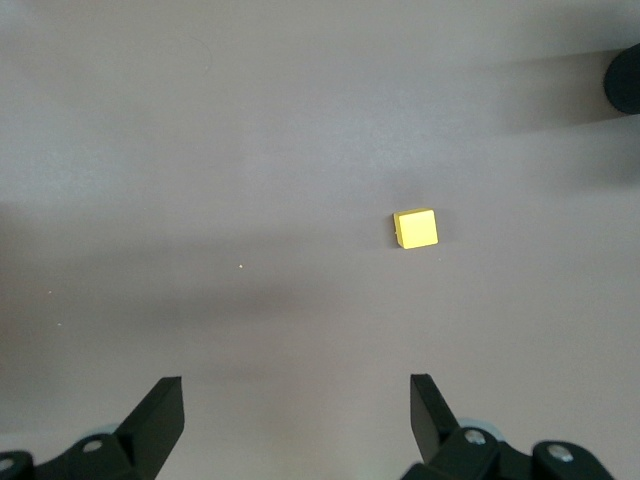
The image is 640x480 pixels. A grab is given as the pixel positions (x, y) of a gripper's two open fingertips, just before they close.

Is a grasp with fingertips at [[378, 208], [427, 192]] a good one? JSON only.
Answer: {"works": false, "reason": "misses"}

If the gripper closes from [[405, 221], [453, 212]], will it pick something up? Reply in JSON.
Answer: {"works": false, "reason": "finger_hits_object"}

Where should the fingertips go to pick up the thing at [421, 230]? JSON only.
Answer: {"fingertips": [[389, 231], [436, 222]]}

